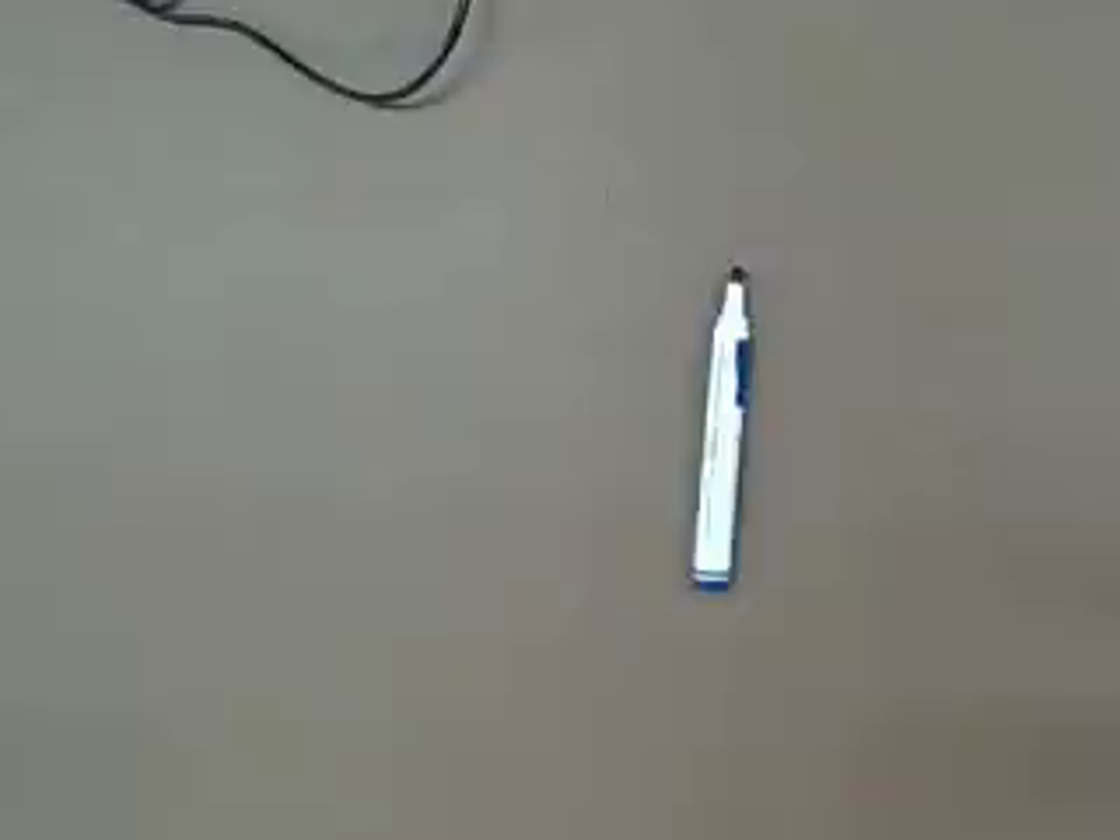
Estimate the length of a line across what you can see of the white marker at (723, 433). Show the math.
True span ~ 13.5 cm
Edges: (710, 589), (737, 272)
Span in pixels = sqrt((737 - 710)**2 + (589 - 272)**2) = 318 px
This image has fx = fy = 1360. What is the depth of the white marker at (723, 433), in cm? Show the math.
Depth = focal length * true span / span in pixels = 1360 * 13.5 / 318 = 57.7 cm
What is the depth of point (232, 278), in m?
0.587
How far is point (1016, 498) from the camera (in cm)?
58.5
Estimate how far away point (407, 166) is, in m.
0.579
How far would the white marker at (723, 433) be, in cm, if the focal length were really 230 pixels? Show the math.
Depth = focal length * true span / span in pixels = 230 * 13.5 / 318 = 9.8 cm
